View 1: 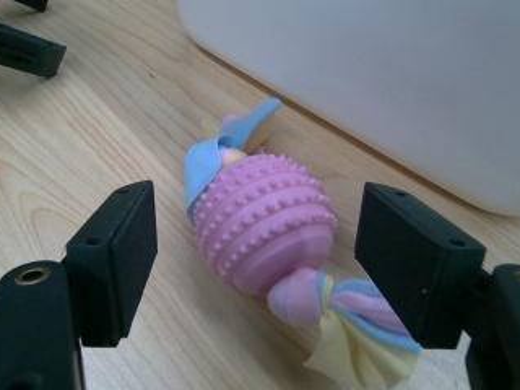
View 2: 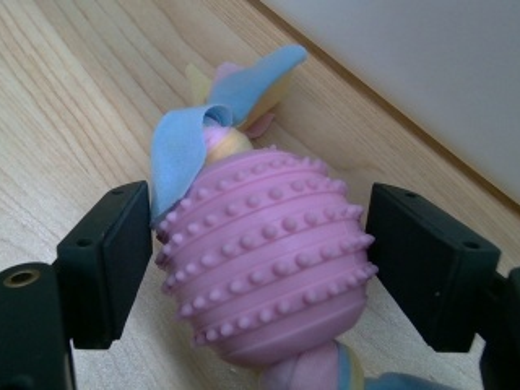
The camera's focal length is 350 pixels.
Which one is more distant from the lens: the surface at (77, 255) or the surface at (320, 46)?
The surface at (320, 46)
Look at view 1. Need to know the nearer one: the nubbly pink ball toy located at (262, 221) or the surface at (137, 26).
The nubbly pink ball toy located at (262, 221)
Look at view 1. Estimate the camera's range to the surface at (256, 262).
4.9 inches
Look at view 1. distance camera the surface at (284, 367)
5.9 inches
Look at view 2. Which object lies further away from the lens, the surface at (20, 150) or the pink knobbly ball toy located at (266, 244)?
The surface at (20, 150)
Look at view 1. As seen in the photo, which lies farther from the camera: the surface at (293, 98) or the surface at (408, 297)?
The surface at (293, 98)
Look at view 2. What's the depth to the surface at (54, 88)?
5.5 inches
